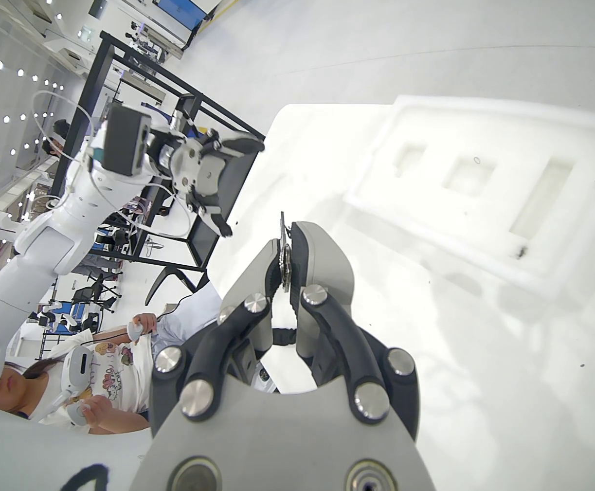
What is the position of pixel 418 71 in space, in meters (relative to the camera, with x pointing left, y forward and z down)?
(-0.578, 1.038, -0.832)

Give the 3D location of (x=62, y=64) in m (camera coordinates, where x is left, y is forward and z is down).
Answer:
(4.267, 3.575, -3.261)

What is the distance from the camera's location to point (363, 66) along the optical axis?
1272 millimetres

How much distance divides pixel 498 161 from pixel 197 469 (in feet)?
1.275

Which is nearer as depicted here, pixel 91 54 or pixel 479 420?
pixel 479 420

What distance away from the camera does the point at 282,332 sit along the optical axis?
478mm

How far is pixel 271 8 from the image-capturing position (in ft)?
7.723

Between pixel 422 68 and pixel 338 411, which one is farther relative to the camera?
pixel 422 68

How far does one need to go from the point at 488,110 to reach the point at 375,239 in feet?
0.778

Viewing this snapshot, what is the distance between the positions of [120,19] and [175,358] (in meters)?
6.308

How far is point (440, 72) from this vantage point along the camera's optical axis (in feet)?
3.164

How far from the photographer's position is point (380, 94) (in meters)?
1.155

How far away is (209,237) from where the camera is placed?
123.6 centimetres

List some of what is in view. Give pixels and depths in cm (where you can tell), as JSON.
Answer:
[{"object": "foam tray", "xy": [477, 185], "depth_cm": 28.9}, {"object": "key", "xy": [283, 226]}]

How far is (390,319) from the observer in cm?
35.7

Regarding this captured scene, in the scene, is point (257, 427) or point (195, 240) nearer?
point (257, 427)

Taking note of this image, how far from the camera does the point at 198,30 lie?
13.268 feet

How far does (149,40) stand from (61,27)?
1543 millimetres
